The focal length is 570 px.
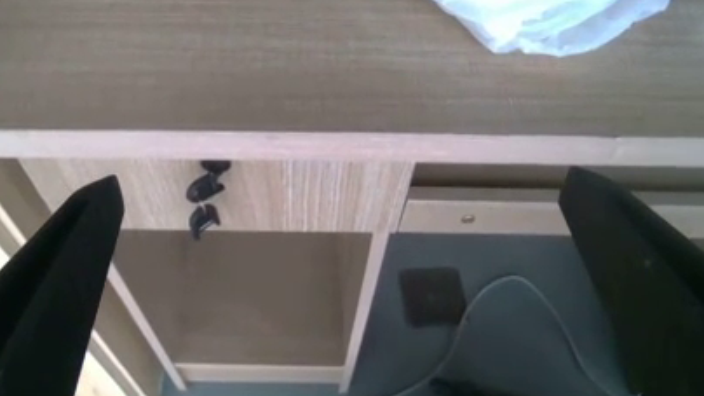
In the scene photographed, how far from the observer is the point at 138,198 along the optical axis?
0.414 m

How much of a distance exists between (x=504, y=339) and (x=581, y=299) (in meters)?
0.164

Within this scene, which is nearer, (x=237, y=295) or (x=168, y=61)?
(x=168, y=61)

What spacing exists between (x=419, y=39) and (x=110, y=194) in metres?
0.320

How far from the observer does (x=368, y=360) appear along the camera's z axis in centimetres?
93.3

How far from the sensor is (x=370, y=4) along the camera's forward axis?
1.381ft

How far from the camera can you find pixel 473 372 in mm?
931

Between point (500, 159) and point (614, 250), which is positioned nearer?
point (614, 250)

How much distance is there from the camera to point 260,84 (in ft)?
1.196

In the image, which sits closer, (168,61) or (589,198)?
(589,198)

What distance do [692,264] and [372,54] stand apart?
0.311 m

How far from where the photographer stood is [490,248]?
1.092 metres

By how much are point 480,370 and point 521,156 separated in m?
0.645

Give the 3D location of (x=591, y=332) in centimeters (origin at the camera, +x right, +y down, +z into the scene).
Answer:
(39.4, 22.4, 99.0)

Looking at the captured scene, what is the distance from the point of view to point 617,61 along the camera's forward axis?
1.347ft

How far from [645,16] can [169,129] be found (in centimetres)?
31.7

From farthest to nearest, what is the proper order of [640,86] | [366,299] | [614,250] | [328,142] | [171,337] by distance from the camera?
[171,337], [366,299], [640,86], [328,142], [614,250]

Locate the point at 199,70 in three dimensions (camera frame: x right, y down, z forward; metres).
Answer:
(-0.101, -0.083, 0.366)

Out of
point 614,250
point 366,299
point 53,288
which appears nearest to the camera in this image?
point 53,288

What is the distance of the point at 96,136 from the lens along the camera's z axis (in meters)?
0.331

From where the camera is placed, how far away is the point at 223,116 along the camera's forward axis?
345mm

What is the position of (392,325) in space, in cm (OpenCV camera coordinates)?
(6.5, 21.3, 96.3)

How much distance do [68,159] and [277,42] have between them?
16.3 cm
